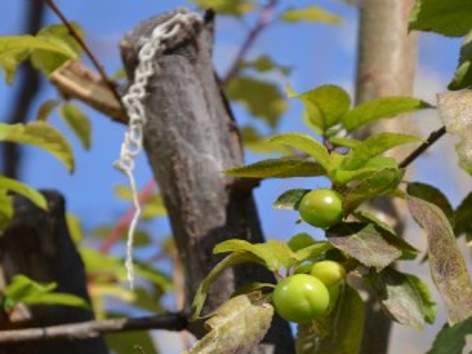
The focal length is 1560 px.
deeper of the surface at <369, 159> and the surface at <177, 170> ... the surface at <177, 170>
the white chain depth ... 72.6 centimeters
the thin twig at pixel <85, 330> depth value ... 70.2 centimeters
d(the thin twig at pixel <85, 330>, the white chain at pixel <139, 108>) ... 10.7 centimeters
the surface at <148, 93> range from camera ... 73.3 centimeters
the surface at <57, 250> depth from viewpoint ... 78.3 centimeters
